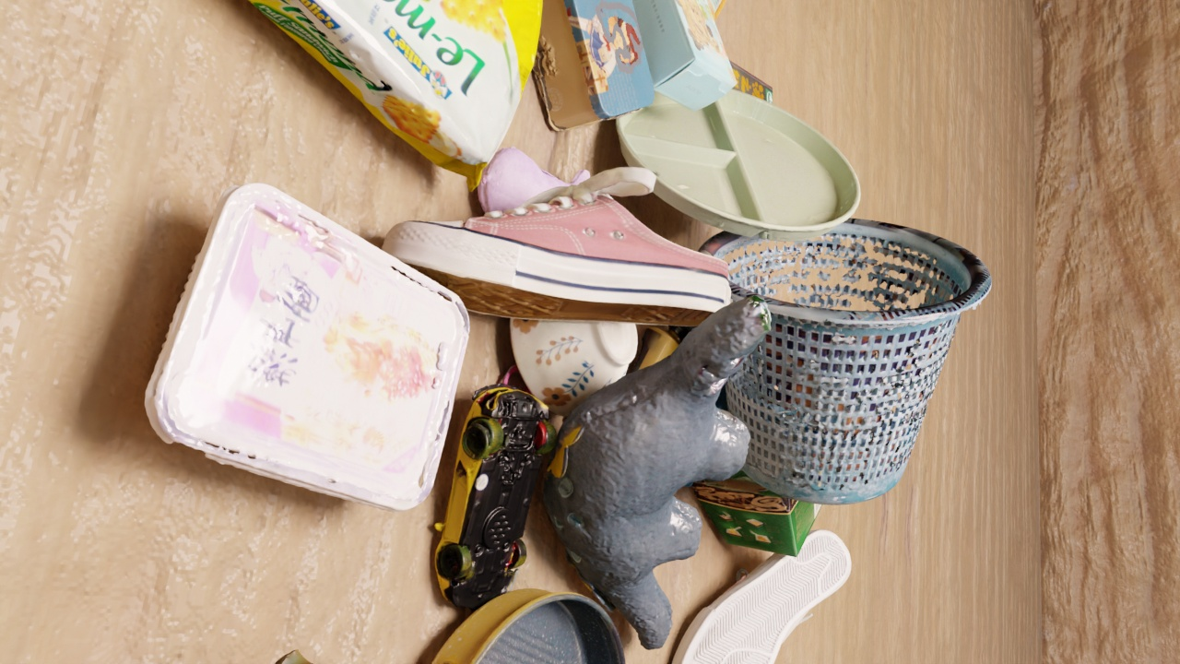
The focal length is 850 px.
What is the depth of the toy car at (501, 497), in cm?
57.9
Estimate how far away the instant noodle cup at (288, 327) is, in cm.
46.7
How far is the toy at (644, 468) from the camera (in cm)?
62.2
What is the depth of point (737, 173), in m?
0.745
